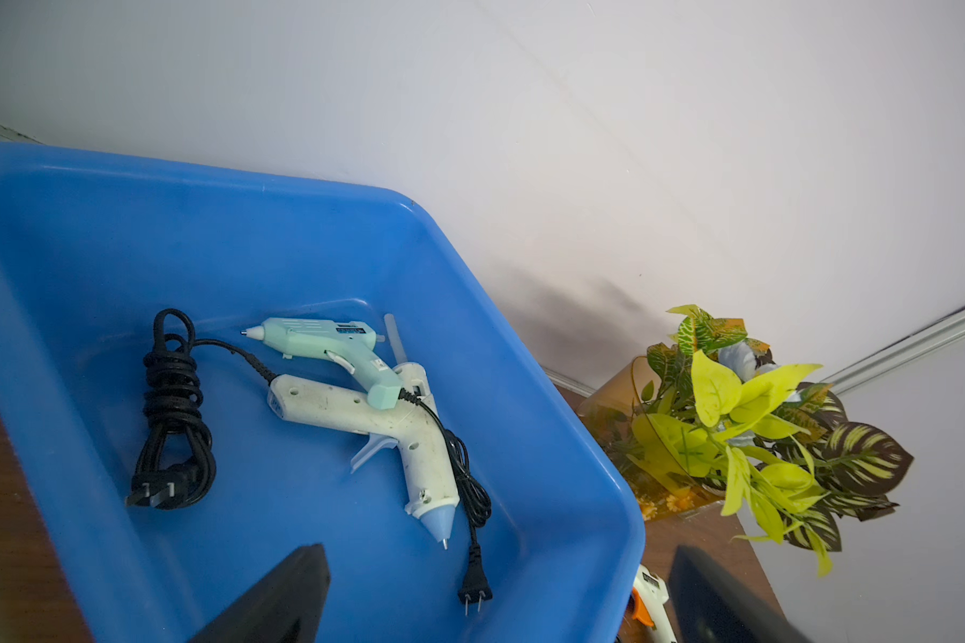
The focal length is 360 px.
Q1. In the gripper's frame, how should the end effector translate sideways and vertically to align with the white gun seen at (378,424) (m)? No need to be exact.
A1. 0.10 meters to the left, 0.11 meters down

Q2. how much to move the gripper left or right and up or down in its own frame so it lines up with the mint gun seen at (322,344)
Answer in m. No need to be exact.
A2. 0.15 meters to the left, 0.06 meters down

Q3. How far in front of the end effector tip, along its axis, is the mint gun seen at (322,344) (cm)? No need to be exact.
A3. 23 centimeters

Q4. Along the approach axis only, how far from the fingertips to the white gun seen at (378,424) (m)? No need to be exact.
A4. 0.19 meters

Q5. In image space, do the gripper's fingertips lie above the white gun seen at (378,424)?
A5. no

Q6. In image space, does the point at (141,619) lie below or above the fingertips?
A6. below

